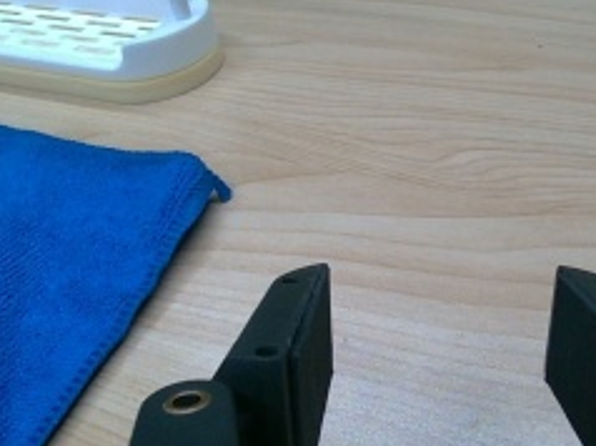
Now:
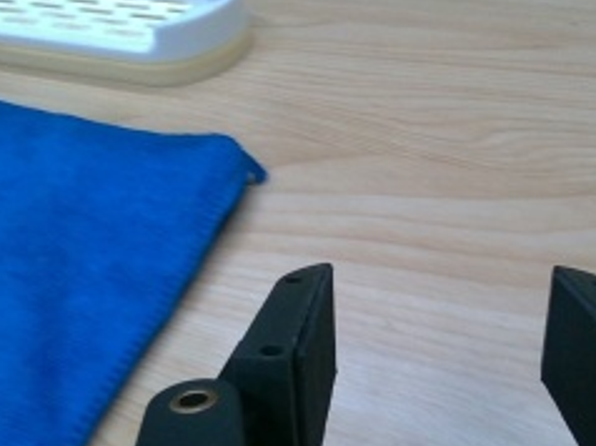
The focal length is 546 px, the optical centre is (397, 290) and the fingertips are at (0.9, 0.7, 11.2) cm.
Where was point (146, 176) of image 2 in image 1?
[108, 193]
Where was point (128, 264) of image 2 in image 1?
[87, 281]
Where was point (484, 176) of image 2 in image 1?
[446, 195]
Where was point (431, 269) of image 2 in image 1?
[390, 287]
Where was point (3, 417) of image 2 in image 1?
out of view
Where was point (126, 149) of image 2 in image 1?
[89, 165]
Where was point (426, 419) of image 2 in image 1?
[379, 437]
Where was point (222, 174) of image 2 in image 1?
[184, 191]
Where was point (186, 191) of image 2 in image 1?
[148, 208]
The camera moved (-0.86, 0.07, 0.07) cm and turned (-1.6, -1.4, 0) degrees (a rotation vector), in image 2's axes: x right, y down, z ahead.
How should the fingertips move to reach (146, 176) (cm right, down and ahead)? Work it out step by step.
Match in image 1: (108, 193)
Lens distortion: small
Corrected for the turn = (108, 193) rotated by (1.6, 1.4, 0) degrees = (123, 179)
Parallax in x = 123 − 146 = -23 px
Pixels from centre = 123 − 397 = -274 px
Depth = (focal length × move right − pixels from centre × move ahead) ÷ parallax = (546 × (-0.86) − (-274) × 0.07) ÷ (-23) = (-469.56 − (-19.18)) ÷ (-23) = -450.38 ÷ (-23) = 19.6 cm
Right of the camera = (x − centre x) × depth ÷ focal length = (146 − 397) × 19.6 ÷ 546 = -9.0 cm
Down from the camera = (y − centre y) × depth ÷ focal length = (176 − 290) × 19.6 ÷ 546 = -4.1 cm
From the fingertips = (right, down, depth) − fingertips = (-9.0, -4.1, 19.6) − (0.9, 0.7, 11.2) = (-9.9, -4.8, 8.4) cm
Is that point where the fingertips would close? no
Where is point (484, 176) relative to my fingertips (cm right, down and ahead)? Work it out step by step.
Match in image 1: (446, 195)
Lens distortion: small
Corrected for the turn = (446, 195) rotated by (1.6, 1.4, 0) degrees = (460, 179)
Parallax in x = 460 − 484 = -24 px
Pixels from centre = 460 − 397 = 63 px
Depth = (focal length × move right − pixels from centre × move ahead) ÷ parallax = (546 × (-0.86) − 63 × 0.07) ÷ (-24) = (-469.56 − 4.41) ÷ (-24) = -473.97 ÷ (-24) = 19.7 cm
Right of the camera = (x − centre x) × depth ÷ focal length = (484 − 397) × 19.7 ÷ 546 = 3.1 cm
Down from the camera = (y − centre y) × depth ÷ focal length = (176 − 290) × 19.7 ÷ 546 = -4.1 cm
From the fingertips = (right, down, depth) − fingertips = (3.1, -4.1, 19.7) − (0.9, 0.7, 11.2) = (2.2, -4.8, 8.5) cm
Is that point where the fingertips would close? no
